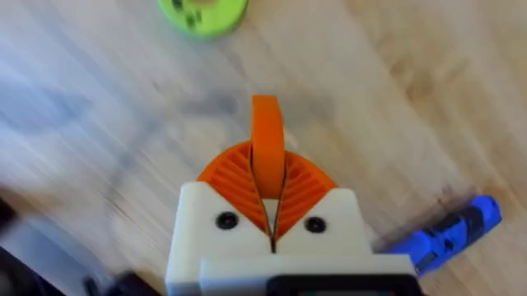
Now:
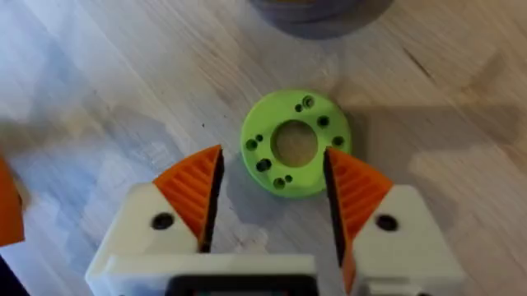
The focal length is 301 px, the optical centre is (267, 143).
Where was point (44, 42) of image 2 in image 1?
out of view
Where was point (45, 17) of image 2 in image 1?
out of view
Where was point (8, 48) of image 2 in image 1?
out of view
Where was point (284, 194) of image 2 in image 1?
[196, 33]
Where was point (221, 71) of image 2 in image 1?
out of view
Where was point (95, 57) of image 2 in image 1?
out of view
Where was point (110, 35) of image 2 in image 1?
out of view
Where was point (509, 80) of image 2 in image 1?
out of view
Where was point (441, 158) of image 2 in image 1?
[308, 12]
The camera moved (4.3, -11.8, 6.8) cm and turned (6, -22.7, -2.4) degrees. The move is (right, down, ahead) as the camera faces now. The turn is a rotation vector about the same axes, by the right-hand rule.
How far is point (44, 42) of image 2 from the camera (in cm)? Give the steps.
Same point in image 1: out of view, so can't triangulate
Estimated depth ~ 30.5 cm
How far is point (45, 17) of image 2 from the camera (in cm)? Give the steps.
Same point in image 1: out of view, so can't triangulate
Estimated depth ~ 30.3 cm
